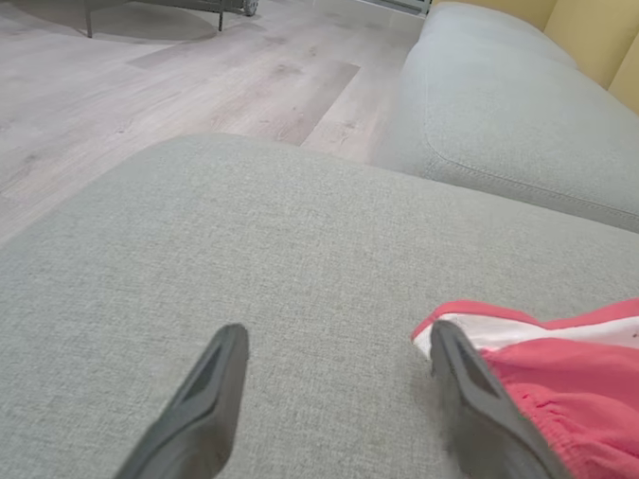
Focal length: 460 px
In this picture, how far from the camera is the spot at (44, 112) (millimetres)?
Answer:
Roughly 1286 mm from the viewpoint.
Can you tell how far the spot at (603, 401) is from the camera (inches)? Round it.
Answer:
I'd estimate 7 in.
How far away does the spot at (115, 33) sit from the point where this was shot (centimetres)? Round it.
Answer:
Looks like 203 cm.
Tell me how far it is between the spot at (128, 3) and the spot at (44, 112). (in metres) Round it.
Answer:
I'd say 1.54 m.
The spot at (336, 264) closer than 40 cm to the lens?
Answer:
Yes.
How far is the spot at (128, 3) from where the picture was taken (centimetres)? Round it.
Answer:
Approximately 253 cm.
